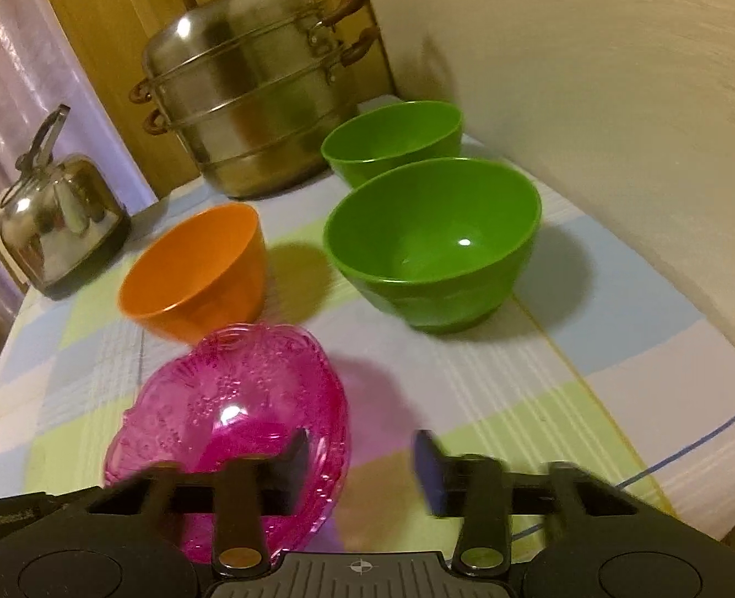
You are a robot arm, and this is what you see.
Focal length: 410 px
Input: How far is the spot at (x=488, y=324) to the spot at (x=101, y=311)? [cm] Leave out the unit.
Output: 49.7
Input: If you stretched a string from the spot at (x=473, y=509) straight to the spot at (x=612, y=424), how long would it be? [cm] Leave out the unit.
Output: 18.7
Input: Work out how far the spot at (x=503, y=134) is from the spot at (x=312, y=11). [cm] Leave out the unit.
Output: 27.8
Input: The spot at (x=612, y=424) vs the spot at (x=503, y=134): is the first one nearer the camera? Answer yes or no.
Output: Yes.
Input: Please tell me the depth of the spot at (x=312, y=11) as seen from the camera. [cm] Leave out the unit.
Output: 41.9
